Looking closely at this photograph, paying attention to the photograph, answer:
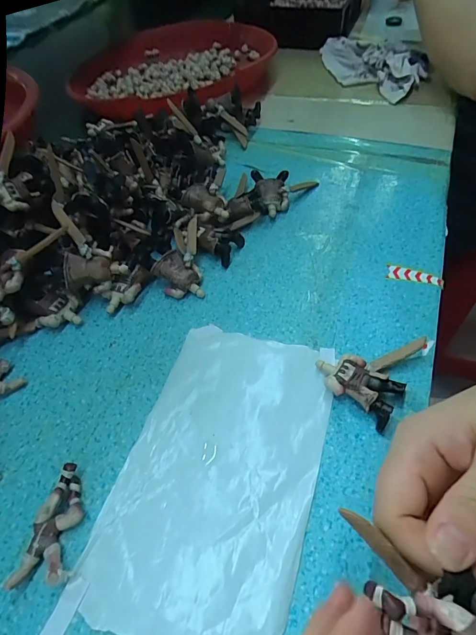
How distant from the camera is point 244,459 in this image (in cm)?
24.8

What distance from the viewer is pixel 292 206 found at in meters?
0.392

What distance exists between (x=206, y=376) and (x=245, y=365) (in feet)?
0.102

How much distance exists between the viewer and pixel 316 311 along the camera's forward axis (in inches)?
12.53

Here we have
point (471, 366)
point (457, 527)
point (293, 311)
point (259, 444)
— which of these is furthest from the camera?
point (471, 366)

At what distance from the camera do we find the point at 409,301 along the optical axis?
317 millimetres

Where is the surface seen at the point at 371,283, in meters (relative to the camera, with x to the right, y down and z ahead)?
(0.115, -0.030, 0.331)

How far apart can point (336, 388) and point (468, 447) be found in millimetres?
98

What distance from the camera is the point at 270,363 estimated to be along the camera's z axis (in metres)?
0.288

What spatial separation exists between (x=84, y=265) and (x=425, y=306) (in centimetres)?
27.9

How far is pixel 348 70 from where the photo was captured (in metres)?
0.545

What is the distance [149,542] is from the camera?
0.221 metres

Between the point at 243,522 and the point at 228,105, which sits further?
the point at 228,105

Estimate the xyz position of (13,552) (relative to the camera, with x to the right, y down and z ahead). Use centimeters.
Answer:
(-13.1, 13.7, 22.3)

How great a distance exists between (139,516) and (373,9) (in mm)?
791

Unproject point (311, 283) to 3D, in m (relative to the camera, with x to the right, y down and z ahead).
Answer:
(0.064, -0.029, 0.334)

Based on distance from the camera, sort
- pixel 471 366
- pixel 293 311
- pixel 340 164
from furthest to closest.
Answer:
1. pixel 471 366
2. pixel 340 164
3. pixel 293 311

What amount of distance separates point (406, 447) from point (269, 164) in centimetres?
35.7

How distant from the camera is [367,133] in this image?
0.583m

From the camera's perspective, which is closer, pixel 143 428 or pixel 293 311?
pixel 143 428

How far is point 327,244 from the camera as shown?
0.361 metres

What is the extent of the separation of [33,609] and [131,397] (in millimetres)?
127
